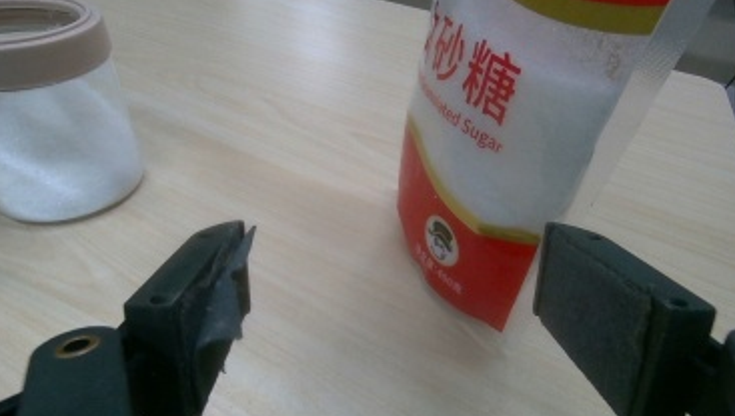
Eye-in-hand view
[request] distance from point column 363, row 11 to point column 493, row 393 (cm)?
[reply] Roughly 50.1 centimeters.
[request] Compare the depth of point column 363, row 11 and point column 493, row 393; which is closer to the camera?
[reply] Point column 493, row 393.
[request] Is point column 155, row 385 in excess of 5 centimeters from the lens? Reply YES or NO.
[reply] YES.
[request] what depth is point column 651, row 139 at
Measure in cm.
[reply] Roughly 37.2 centimeters.
